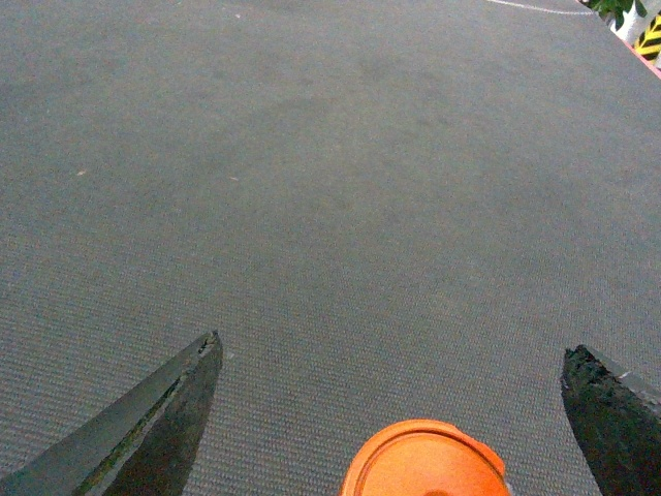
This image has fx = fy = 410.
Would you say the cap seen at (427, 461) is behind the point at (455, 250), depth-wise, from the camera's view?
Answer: no
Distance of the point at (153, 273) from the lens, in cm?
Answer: That's 22.7 cm.
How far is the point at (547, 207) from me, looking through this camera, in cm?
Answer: 33.4 cm from the camera.
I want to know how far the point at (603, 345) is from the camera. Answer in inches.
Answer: That's 9.1 in.
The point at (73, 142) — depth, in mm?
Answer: Estimated at 309 mm.
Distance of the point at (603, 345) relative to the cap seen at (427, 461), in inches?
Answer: Roughly 7.5 in.
